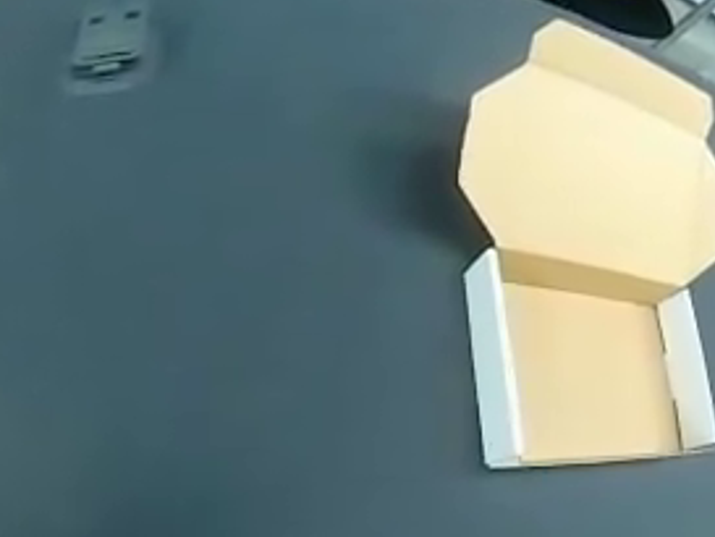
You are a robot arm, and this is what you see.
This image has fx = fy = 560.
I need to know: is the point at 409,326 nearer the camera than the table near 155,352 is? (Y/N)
N
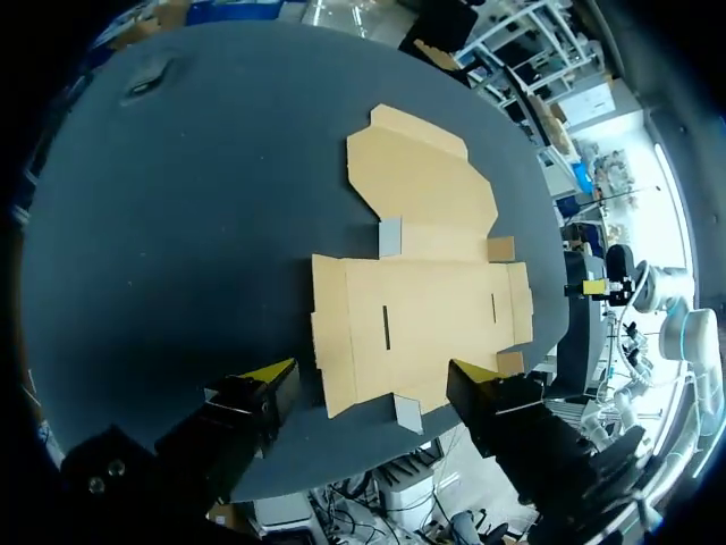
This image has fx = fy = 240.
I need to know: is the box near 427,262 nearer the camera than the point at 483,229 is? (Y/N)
Y
